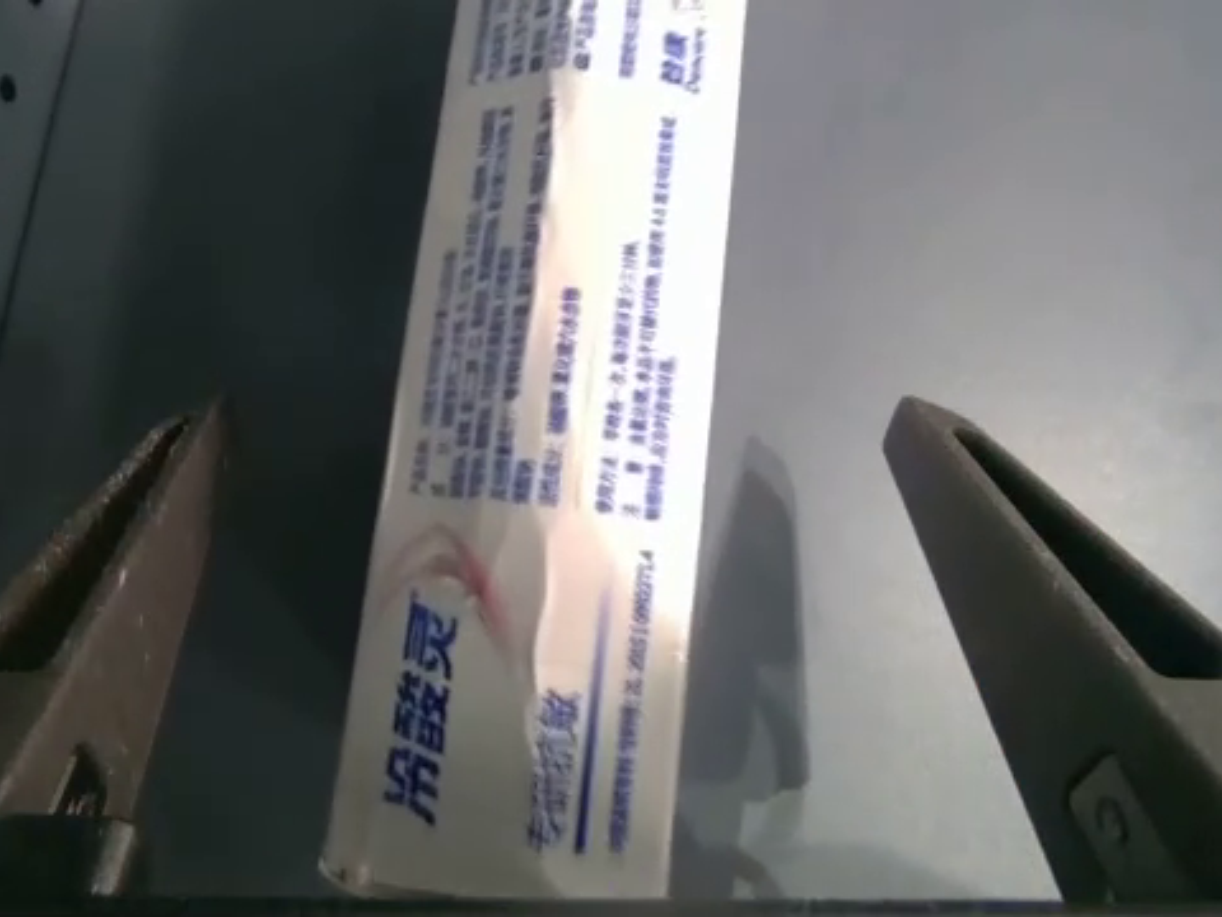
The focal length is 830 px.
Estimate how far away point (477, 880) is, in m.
0.094
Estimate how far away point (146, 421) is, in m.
0.172
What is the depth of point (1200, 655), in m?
0.080
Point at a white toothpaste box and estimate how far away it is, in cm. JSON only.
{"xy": [505, 793], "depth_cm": 9.4}
